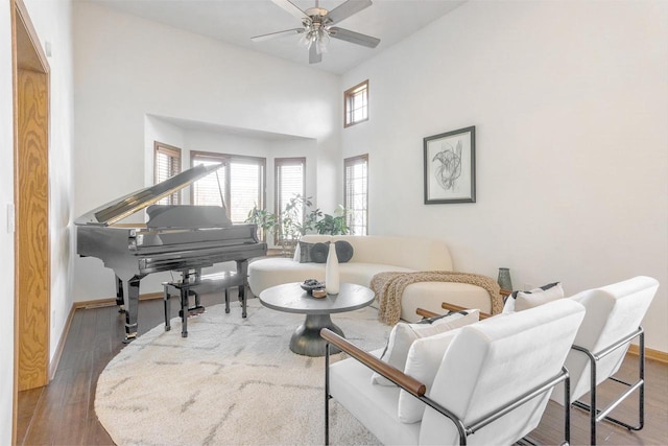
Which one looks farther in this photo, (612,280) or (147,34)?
(147,34)

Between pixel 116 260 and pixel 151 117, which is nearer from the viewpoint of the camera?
pixel 116 260

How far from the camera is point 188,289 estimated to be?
3.36m

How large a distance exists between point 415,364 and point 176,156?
532 centimetres

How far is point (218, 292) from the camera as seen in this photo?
16.5 ft

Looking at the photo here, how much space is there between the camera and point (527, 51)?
367 centimetres

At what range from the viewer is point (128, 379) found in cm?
244

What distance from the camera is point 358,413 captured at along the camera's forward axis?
147 centimetres

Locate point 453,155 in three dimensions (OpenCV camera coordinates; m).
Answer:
(1.58, -0.89, 4.47)

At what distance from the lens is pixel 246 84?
5512 millimetres

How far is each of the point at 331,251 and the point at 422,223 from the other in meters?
2.40

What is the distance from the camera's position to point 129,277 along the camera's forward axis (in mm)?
3068

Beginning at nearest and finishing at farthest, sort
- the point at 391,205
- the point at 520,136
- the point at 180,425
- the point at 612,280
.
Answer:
the point at 180,425, the point at 612,280, the point at 520,136, the point at 391,205

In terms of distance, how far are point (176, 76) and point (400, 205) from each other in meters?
3.81

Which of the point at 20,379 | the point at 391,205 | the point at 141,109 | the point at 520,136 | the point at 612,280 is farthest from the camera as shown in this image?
the point at 391,205

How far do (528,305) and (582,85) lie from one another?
2.70 metres

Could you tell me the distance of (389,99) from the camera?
5488mm

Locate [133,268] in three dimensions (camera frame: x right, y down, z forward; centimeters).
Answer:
(-179, 41, 303)

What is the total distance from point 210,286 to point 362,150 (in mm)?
3659

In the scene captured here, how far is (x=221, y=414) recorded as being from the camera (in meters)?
2.02

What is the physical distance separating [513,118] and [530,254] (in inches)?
60.0

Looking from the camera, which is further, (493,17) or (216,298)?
(216,298)

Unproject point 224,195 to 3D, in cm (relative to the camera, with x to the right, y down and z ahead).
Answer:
(-193, -48, 601)
